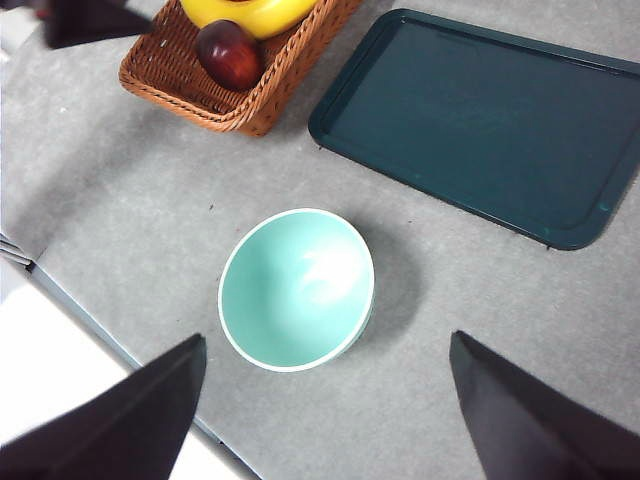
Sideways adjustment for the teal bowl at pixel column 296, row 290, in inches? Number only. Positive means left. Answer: +1.1
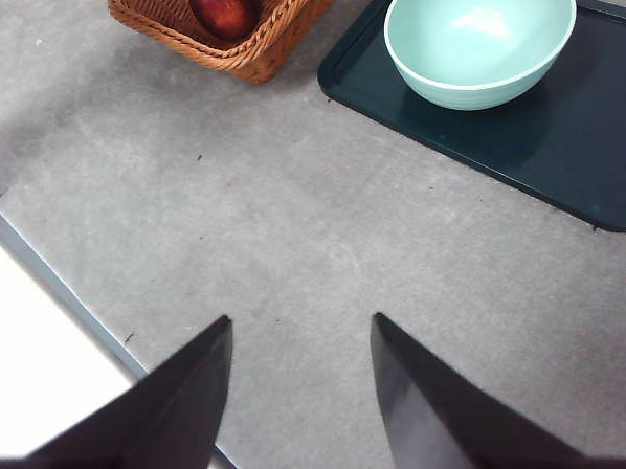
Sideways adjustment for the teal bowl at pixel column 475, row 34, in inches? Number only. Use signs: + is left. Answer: -5.4
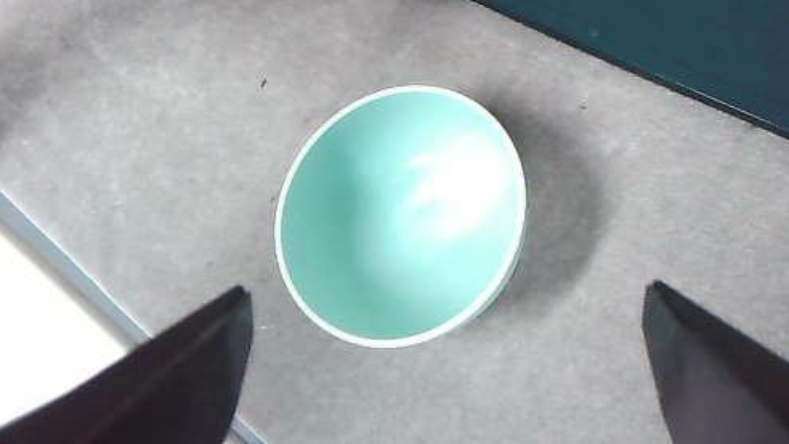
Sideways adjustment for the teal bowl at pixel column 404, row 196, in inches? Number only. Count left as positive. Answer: +0.9
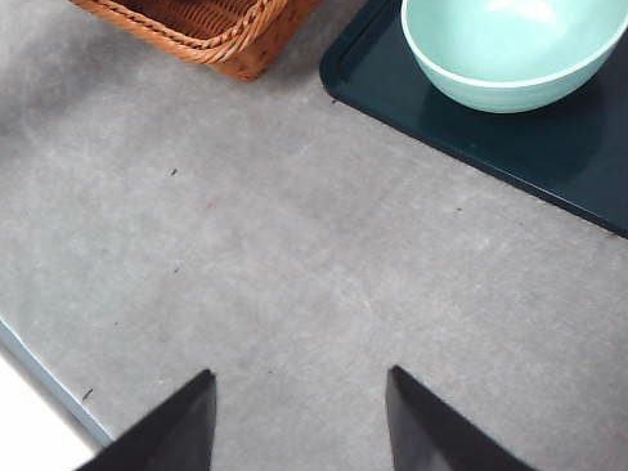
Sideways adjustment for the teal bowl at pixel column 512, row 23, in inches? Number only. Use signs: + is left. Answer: -5.3
